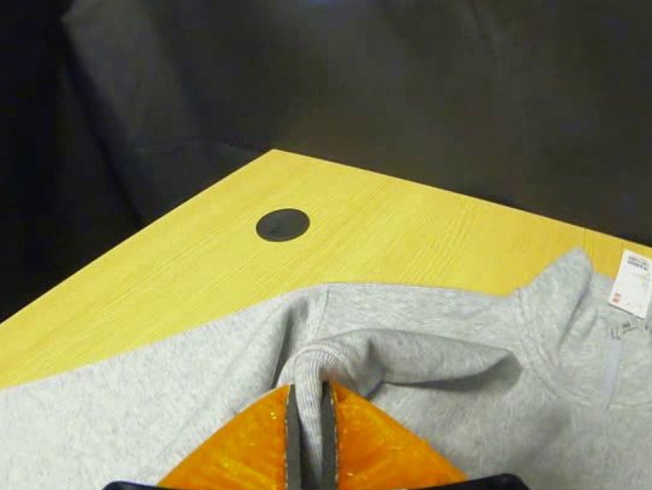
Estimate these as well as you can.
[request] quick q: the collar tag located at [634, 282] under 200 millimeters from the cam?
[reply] nope
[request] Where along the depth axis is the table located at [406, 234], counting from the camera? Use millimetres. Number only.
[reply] 383
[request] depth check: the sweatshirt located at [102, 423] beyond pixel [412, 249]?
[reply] nope
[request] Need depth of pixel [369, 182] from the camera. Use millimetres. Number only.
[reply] 466
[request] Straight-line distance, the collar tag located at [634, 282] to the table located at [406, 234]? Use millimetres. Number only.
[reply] 237
